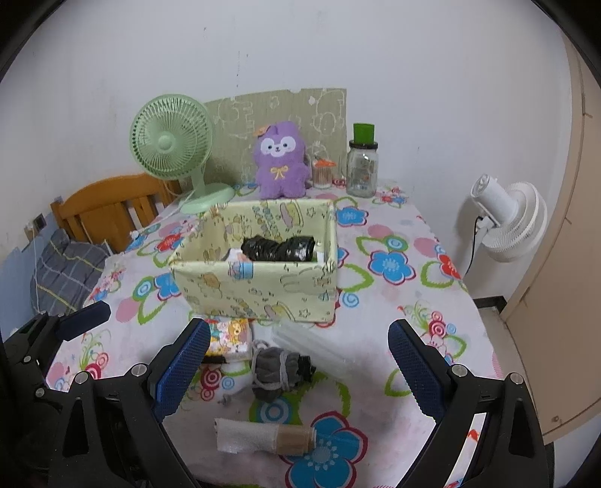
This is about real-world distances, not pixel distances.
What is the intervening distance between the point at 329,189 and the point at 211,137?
33.8 cm

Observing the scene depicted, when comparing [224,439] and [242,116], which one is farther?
[242,116]

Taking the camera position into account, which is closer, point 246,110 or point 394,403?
point 394,403

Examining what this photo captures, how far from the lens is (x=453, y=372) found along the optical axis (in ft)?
0.206

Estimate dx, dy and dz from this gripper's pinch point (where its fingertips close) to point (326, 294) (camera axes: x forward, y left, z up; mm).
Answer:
(116, -29, -3)

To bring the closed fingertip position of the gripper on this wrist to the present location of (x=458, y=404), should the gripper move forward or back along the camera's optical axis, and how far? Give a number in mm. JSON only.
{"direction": "back", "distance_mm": 81}

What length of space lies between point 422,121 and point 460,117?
5.73 inches

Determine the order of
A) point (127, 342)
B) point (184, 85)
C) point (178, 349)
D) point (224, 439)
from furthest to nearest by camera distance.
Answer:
point (184, 85) → point (127, 342) → point (224, 439) → point (178, 349)

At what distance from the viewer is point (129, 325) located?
0.941 ft

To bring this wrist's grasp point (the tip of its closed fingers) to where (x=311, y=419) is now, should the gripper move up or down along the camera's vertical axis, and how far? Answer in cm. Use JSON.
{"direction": "down", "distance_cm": 12.6}

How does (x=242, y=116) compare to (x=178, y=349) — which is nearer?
(x=178, y=349)

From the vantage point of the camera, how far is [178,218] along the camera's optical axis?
1.809 ft

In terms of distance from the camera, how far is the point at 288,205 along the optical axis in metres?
0.346

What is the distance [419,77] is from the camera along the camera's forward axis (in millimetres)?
442

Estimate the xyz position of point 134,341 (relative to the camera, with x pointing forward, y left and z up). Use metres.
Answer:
(0.265, 0.246, -0.125)

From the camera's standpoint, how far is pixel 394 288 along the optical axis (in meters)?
0.320

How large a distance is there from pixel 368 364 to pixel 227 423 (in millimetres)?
164

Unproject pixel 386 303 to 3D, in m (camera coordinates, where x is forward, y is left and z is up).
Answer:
(0.299, -0.121, -0.064)

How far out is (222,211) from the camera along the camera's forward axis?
359 mm

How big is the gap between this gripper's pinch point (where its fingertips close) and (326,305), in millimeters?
134

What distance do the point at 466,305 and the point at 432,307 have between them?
0.063 meters

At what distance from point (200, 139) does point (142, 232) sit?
292mm

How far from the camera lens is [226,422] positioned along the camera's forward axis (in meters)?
0.172

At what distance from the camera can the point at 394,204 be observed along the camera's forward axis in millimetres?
525

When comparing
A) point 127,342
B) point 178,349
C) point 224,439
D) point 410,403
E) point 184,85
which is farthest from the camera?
point 184,85

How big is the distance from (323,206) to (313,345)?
0.198m

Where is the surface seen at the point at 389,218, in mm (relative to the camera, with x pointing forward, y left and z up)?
(474, -198, 84)
